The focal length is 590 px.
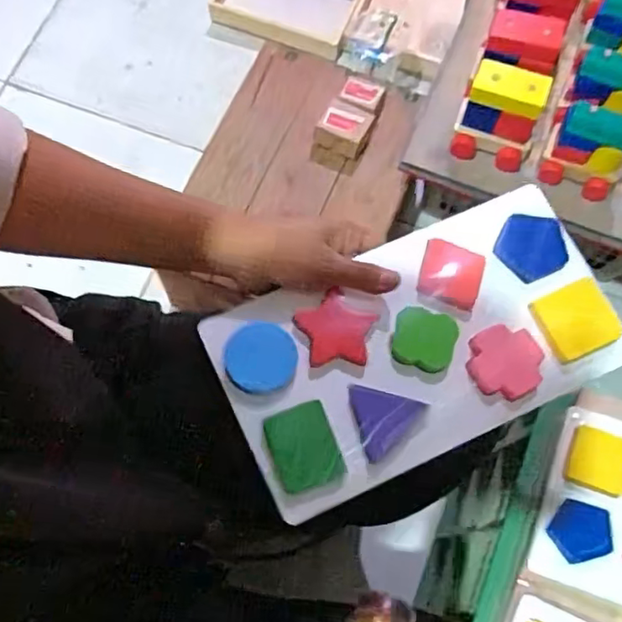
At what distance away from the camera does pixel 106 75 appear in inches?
45.48

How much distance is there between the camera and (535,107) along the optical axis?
27.92 inches

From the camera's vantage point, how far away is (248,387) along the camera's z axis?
0.423 m

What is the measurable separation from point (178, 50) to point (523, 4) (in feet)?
2.138

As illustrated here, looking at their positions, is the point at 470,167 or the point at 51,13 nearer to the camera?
the point at 470,167

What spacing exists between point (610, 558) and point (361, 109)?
0.637m

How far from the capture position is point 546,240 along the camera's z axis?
0.481 meters

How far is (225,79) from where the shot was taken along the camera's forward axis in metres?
1.140

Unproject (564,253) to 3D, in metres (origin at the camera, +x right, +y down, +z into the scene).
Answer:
(0.196, -0.040, 0.480)

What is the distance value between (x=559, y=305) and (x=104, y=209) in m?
0.335

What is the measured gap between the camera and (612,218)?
2.480 ft

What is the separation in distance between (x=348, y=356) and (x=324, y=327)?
28mm

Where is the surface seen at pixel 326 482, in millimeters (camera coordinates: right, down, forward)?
(11, 121, 402)

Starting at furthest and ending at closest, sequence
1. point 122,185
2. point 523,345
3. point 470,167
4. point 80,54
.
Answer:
point 80,54 > point 470,167 > point 523,345 > point 122,185

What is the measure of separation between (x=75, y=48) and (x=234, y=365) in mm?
1001

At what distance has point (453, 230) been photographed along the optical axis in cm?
47.9

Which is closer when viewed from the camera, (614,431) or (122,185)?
(122,185)

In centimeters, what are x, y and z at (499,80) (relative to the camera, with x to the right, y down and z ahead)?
(20.7, -24.8, 71.2)

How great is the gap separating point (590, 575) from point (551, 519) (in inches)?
2.22

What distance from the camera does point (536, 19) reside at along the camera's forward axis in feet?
2.440

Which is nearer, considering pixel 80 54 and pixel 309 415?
pixel 309 415

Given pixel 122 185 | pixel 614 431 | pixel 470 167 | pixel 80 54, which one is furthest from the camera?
pixel 80 54

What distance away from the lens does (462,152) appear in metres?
0.783
